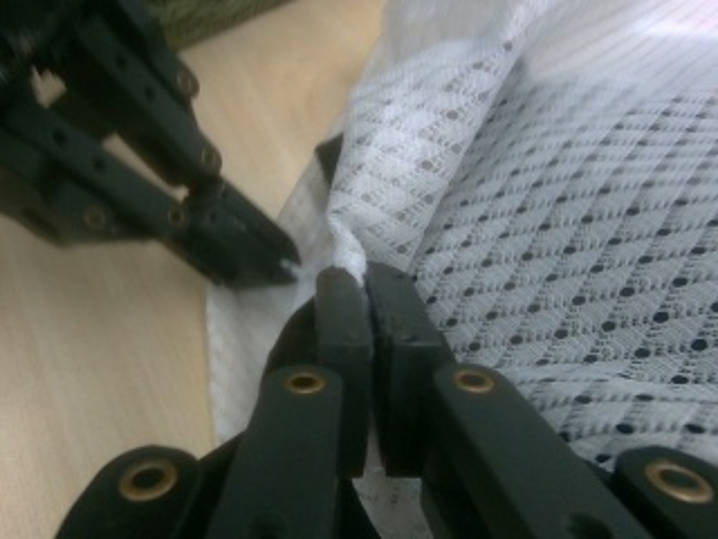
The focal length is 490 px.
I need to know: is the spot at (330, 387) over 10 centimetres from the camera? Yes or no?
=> no
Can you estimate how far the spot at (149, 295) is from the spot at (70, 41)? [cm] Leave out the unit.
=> 8.8
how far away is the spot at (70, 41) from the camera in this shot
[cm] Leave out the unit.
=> 11.5
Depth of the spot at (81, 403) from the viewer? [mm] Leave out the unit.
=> 156
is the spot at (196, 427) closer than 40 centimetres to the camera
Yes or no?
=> yes
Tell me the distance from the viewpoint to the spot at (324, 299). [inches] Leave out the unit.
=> 3.6
